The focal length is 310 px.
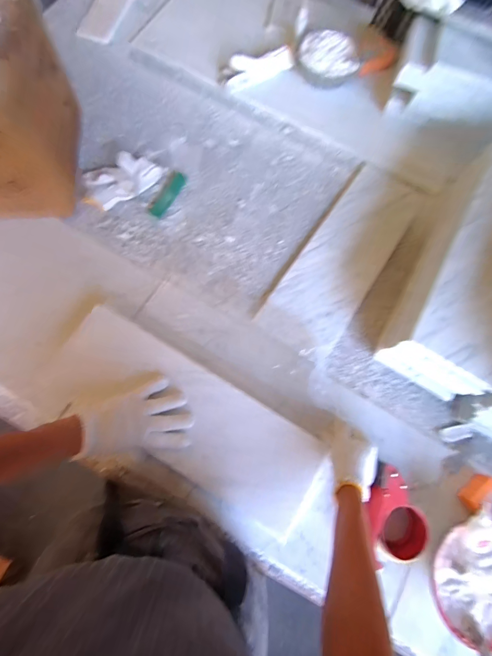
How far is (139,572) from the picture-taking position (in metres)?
0.258

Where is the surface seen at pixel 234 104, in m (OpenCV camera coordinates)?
(-0.026, -0.517, 0.708)

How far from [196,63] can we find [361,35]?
0.470m

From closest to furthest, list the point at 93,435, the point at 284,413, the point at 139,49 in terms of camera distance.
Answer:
the point at 93,435 < the point at 284,413 < the point at 139,49

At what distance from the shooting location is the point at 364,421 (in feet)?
1.818

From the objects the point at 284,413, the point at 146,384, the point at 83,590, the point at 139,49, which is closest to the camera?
the point at 83,590

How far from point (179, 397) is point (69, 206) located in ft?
1.444

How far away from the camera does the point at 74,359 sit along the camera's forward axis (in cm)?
51.4

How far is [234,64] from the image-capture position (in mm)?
683

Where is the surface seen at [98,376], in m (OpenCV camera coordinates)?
(-0.252, 0.083, 0.523)

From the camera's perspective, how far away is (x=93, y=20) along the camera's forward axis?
75.0cm

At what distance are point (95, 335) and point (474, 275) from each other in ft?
2.132

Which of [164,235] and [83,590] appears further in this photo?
[164,235]

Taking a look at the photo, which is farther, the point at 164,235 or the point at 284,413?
the point at 164,235

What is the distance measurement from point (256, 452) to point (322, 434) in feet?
0.419

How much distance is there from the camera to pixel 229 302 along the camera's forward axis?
590 millimetres

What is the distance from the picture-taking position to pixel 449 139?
0.705m

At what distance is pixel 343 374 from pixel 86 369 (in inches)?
18.04

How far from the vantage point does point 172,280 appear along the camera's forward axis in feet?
1.937

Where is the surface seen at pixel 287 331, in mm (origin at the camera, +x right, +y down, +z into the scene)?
(78, 6, 577)

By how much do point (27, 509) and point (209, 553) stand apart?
3.881ft

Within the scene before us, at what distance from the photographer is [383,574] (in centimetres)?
51.0

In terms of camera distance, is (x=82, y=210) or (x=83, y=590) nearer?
(x=83, y=590)
